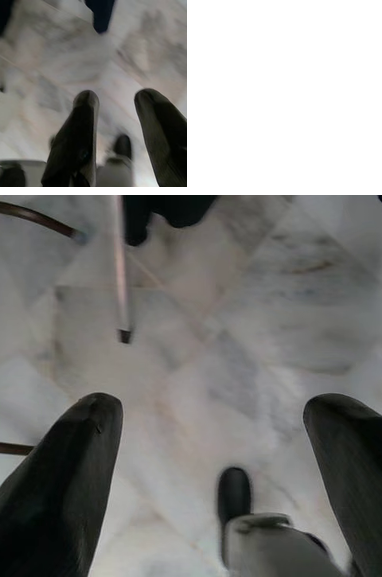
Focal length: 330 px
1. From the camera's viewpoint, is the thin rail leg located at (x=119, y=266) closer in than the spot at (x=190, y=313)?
yes
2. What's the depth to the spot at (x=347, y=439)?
roughly 76 mm
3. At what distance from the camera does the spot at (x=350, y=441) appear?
roughly 75 mm
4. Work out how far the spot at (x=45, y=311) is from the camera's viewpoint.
roughly 720 mm
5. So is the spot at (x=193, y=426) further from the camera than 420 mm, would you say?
yes
